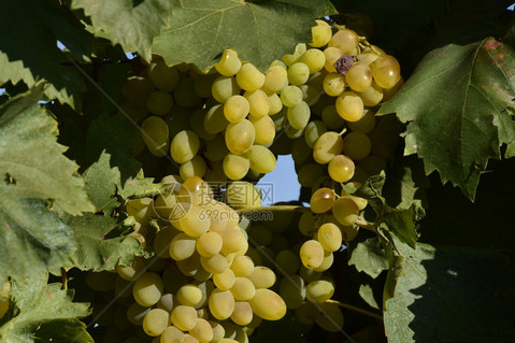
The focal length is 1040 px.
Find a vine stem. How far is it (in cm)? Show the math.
Pixel: (355, 309)
Opposite edges: (326, 300), (382, 317)
Apparent size = √((382 − 326)² + (317 − 300)²) = 59 px
Physical size ≈ 3.6 cm
Distance from the camera = focal length × physical size ÷ apparent size = 1040 × 3.6 ÷ 59 = 63.5 cm
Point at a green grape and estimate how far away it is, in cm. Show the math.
Pixel: (155, 136)
Opposite edges: (151, 116), (160, 156)
Apparent size = √((160 − 151)² + (156 − 116)²) = 41 px
Physical size ≈ 2.4 cm
Distance from the camera = focal length × physical size ÷ apparent size = 1040 × 2.4 ÷ 41 = 60.9 cm
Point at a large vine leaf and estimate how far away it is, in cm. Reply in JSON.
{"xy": [10, 195], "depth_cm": 50.6}
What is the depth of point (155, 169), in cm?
63.5
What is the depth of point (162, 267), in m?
0.61
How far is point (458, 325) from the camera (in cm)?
61.9
